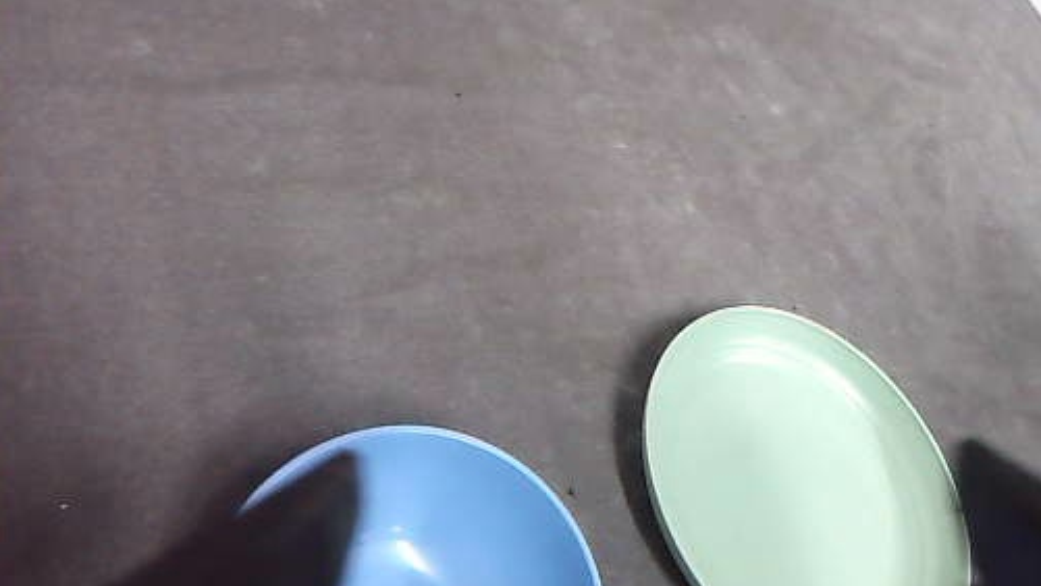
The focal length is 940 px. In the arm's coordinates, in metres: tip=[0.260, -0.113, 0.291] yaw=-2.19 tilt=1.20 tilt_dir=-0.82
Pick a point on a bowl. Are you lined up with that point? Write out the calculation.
Bowl: pixel (451, 584)
Where the gripper would land if it went straight down: below the picture
Offset right in the picture ≈ 0.036 m
Offset up in the picture ≈ 0.102 m
Picture right, in the arm's axes = (cos(yaw), sin(yaw)) = (cos(-2.19), sin(-2.19)) = (-0.580, -0.814)
Picture up, in the arm's axes = (-sin(yaw), cos(yaw)) = (0.814, -0.580)
Move = offset right × picture right + offset up × picture up = 0.036 × (-0.580, -0.814) + 0.102 × (0.814, -0.580) = (0.062, -0.088) m
Target = tip + move = (0.260, -0.113) + (0.062, -0.088) = (0.322, -0.201) m
Distance to move = √(0.062² + (-0.088)²) = 0.108 m
Lined up (within 0.02 m)? 0.108 ≥ 0.02, so no
